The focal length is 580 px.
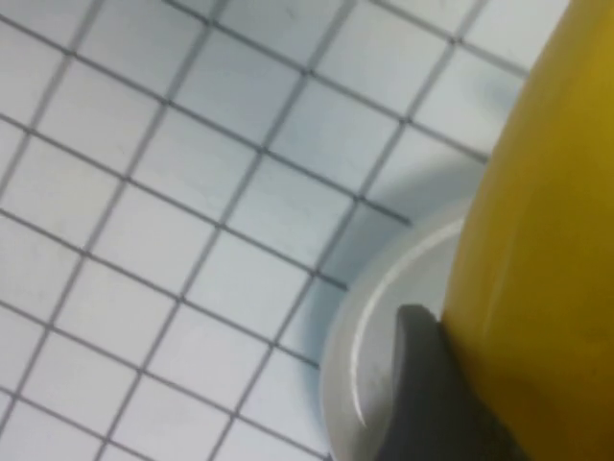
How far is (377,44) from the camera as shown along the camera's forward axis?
25.0 cm

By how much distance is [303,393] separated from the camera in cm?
26.7

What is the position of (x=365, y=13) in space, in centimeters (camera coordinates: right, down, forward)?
(2.6, -9.7, 24.9)

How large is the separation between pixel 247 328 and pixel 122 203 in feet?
0.263

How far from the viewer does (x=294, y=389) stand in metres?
0.267

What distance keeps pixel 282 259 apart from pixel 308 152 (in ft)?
0.162

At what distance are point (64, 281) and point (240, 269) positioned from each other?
82mm

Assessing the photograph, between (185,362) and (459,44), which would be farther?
(185,362)

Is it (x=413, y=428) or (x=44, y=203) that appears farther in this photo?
(x=44, y=203)

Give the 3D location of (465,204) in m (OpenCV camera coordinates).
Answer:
(0.067, -0.016, 0.244)

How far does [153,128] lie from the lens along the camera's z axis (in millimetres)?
260

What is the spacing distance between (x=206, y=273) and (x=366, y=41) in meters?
0.123

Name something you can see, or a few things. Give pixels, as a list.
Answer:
- held banana (547, 260)

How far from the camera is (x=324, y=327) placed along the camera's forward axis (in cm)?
26.4

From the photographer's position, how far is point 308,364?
26.6 cm

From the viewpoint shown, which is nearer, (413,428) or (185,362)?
(413,428)

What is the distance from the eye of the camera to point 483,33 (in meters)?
0.246

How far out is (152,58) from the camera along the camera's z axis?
25.7 cm
